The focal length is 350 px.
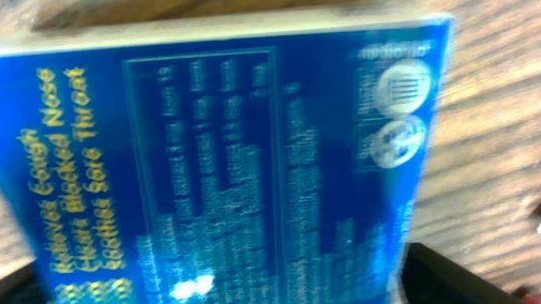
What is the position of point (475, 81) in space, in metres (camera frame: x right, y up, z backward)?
(0.052, 0.018, -0.093)

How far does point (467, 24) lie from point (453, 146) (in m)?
0.033

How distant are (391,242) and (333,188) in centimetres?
1.8

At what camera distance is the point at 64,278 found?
0.210 ft

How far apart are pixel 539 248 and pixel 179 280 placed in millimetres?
120

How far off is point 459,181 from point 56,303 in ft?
0.352

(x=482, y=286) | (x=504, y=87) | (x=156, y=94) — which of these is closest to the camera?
(x=156, y=94)

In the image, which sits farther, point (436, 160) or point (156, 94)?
point (436, 160)

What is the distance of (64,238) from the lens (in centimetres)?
6.0

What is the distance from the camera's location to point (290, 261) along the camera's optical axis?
2.73 inches

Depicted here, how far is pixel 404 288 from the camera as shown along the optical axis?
9.6 centimetres

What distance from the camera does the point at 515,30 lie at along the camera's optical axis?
88 millimetres

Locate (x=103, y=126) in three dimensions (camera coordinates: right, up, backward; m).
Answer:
(-0.026, 0.004, -0.052)

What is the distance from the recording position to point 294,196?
6.3 centimetres

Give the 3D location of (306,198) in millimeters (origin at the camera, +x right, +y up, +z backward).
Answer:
(6, -8, -63)

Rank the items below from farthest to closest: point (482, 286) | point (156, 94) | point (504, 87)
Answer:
point (504, 87)
point (482, 286)
point (156, 94)

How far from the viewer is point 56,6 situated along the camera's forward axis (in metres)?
0.071

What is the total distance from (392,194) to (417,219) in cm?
5.3

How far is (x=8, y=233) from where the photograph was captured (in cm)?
9.6

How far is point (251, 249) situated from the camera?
2.63 inches

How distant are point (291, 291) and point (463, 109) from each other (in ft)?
0.214

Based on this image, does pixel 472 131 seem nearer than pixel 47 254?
No

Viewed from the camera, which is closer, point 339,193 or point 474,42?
point 339,193
